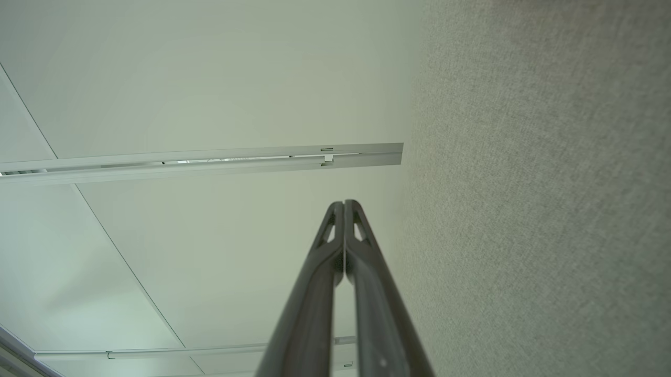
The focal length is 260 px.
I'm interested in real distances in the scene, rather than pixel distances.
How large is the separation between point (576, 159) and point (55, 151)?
1.130 meters

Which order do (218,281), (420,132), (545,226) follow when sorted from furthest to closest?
(218,281) > (420,132) > (545,226)

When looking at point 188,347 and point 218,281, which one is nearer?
point 218,281

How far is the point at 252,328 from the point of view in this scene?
4.040 ft

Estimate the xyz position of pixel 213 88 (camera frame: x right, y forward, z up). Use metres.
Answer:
(-0.308, 0.654, 0.255)

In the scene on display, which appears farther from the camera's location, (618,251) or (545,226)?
(545,226)

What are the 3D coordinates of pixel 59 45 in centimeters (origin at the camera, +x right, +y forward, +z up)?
(-66.8, 58.6, 34.7)

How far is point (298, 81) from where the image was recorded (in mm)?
651

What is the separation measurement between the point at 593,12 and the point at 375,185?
724 millimetres

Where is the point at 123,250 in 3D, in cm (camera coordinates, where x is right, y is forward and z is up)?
(-77.9, 93.5, -23.3)

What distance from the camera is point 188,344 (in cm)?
129.8

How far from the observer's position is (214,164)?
30.17 inches

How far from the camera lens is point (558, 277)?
138 mm

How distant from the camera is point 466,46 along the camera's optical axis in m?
0.212

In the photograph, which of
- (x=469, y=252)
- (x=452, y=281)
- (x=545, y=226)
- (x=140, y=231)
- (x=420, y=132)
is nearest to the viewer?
(x=545, y=226)

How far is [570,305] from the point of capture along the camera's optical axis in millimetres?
131

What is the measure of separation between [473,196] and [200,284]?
1.129 metres

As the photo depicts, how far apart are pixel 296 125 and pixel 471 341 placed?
0.621 meters

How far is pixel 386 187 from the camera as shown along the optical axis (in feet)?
2.733

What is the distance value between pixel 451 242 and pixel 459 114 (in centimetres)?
12.1

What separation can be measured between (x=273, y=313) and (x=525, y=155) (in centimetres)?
122.7

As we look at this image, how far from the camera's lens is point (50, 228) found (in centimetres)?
84.3

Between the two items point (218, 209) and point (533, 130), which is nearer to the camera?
point (533, 130)
